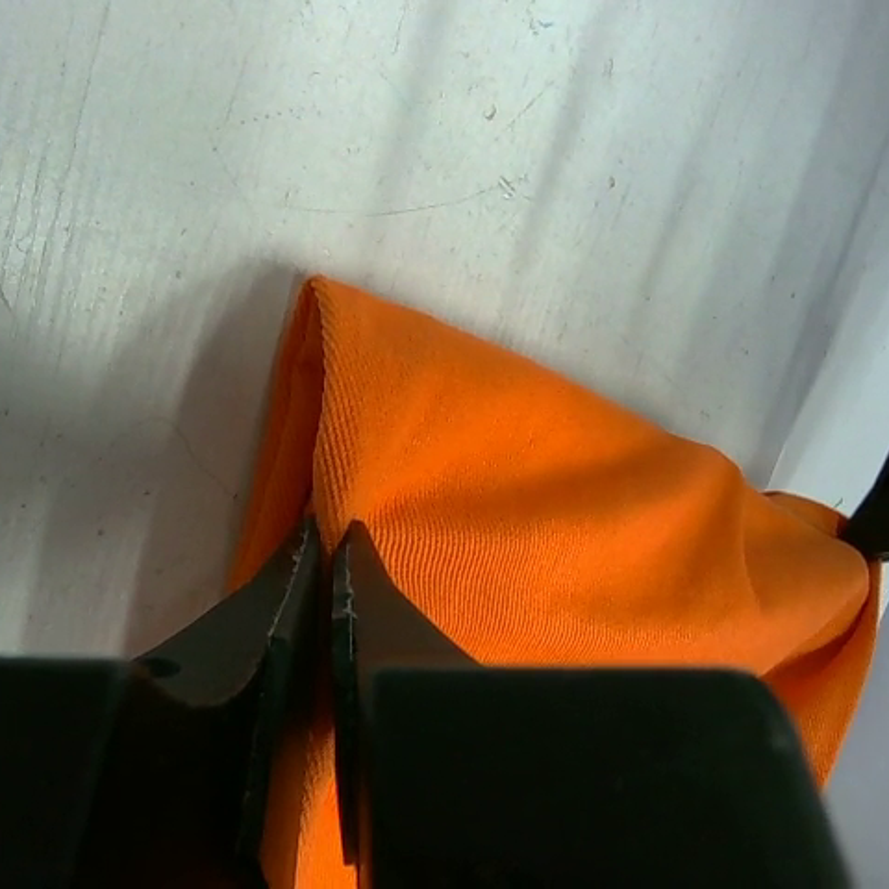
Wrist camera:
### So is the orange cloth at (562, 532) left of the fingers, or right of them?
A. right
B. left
A. right

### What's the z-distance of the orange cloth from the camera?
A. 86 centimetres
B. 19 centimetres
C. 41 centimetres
B. 19 centimetres

